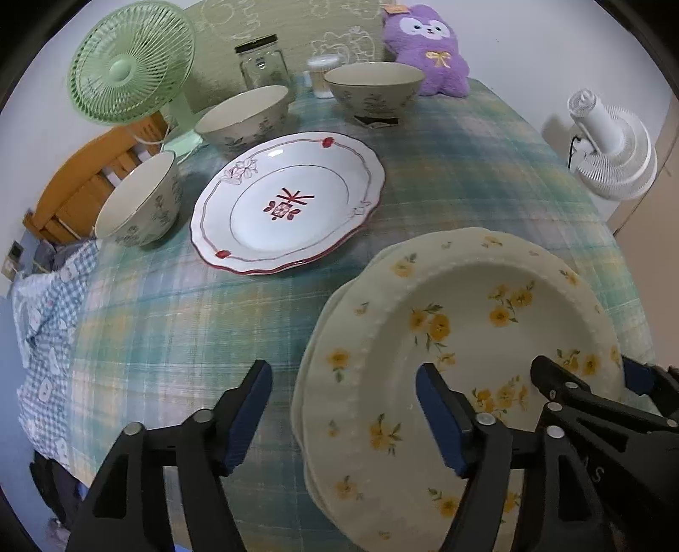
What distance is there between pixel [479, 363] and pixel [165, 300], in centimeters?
26.4 centimeters.
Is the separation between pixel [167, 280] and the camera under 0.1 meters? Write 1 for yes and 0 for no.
0
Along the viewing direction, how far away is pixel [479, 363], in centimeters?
13.9 centimeters.
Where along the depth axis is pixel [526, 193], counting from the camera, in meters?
0.209 meters.
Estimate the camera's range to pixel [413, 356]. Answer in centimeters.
14.1 centimeters.
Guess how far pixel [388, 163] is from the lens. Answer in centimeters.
24.5 centimeters.
